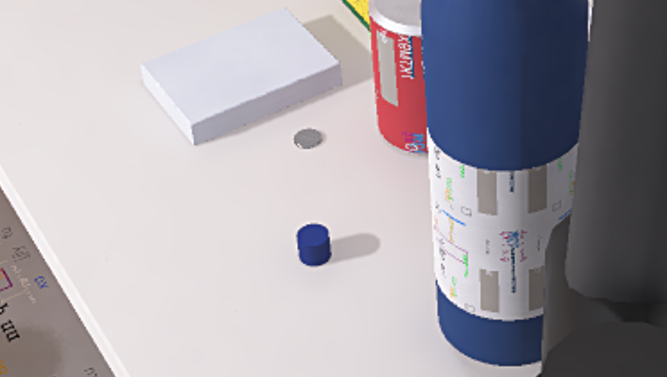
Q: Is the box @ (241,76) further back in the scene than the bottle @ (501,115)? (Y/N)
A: Y
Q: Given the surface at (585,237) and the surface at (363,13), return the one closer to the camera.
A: surface at (585,237)
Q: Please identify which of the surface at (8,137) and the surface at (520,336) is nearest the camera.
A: surface at (520,336)
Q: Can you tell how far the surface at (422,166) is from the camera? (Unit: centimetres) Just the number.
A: 109.9
